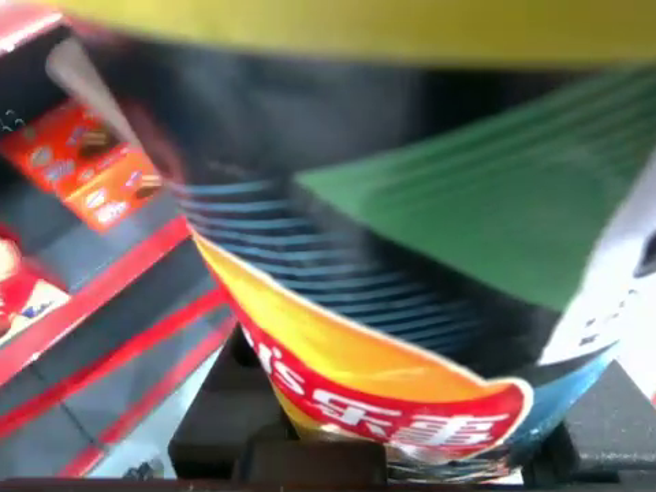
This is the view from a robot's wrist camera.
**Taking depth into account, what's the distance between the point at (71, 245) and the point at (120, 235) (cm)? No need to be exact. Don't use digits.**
seven centimetres

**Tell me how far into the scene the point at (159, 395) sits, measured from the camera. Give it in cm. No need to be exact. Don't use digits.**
one hundred twelve centimetres

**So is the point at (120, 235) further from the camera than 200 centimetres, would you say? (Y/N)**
N

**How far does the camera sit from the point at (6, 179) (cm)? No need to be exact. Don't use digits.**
seventy-three centimetres

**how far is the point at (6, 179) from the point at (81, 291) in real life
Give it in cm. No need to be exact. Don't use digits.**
twenty-three centimetres

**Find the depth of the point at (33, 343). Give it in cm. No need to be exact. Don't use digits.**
sixty-five centimetres

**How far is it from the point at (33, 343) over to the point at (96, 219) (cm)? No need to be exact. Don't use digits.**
nineteen centimetres

